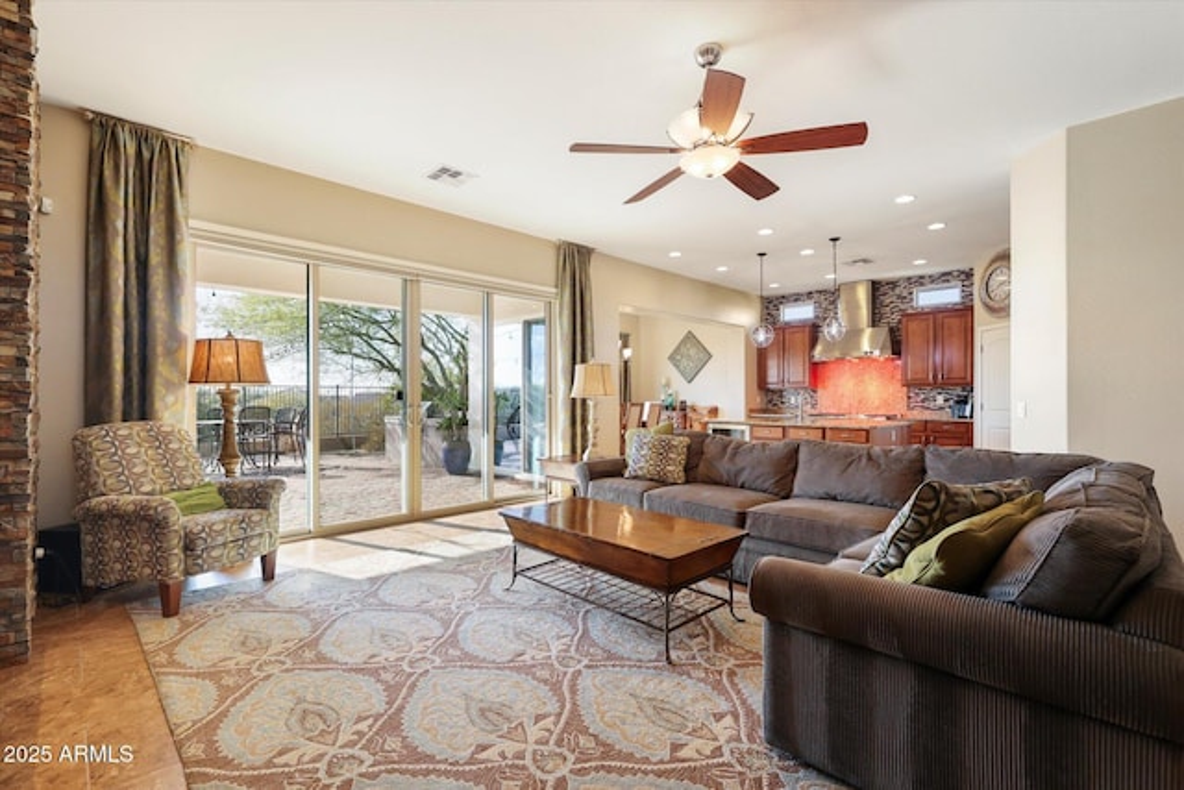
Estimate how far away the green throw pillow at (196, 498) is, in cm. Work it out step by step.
Opposite edges: (166, 495), (226, 505)
Actual size: about 37.2 cm
Size in pixels = sqrt((226 - 166)^2 + (505 - 495)^2) = 61 px
Focal length: about 540 px
Depth = focal length * actual size / size in pixels = 540 * 37.2 / 61 = 329.3 cm
